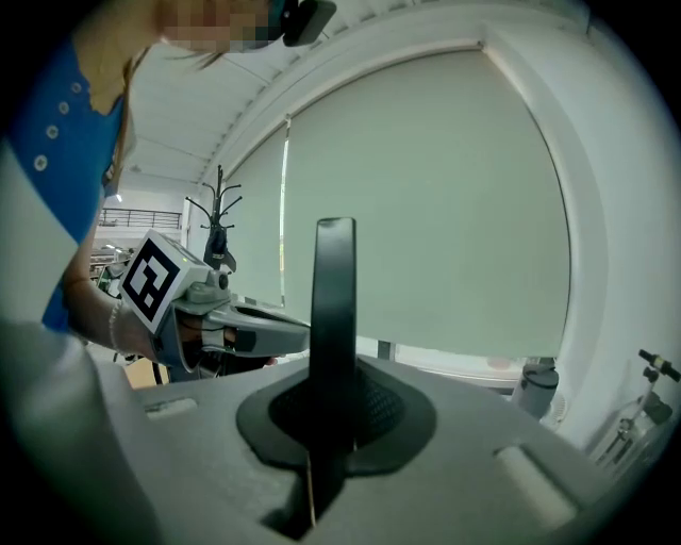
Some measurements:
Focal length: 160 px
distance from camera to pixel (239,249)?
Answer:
69.0 in
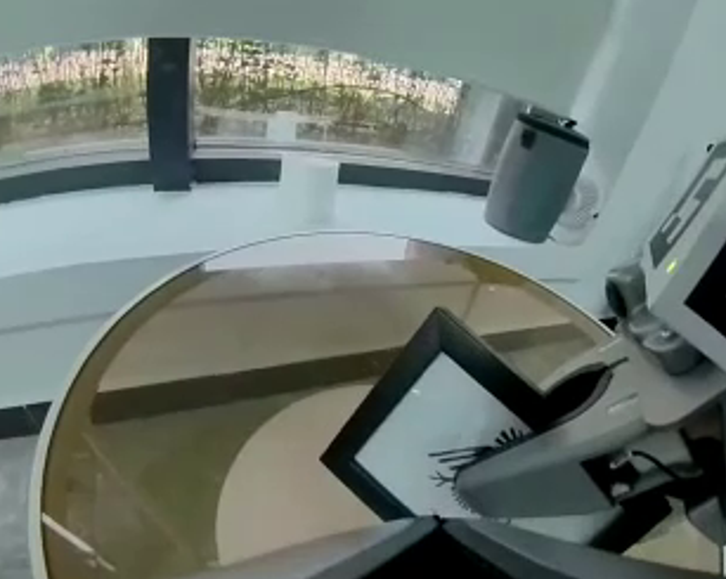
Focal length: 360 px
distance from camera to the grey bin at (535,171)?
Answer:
29.1 in
